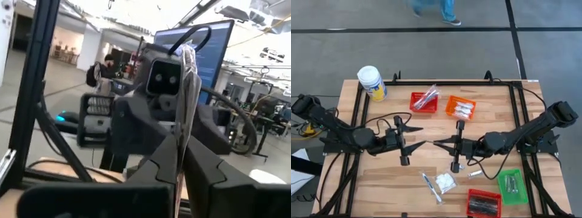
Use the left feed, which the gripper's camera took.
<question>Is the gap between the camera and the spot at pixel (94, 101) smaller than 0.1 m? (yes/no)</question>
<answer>No.</answer>
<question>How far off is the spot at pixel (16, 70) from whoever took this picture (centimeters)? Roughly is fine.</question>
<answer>534</answer>
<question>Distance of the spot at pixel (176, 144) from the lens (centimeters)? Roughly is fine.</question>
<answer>9</answer>
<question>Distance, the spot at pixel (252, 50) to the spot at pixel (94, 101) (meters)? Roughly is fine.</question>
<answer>5.36</answer>
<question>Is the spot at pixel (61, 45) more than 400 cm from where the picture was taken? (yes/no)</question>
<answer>Yes.</answer>
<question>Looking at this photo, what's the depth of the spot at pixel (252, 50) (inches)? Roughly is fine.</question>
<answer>182</answer>
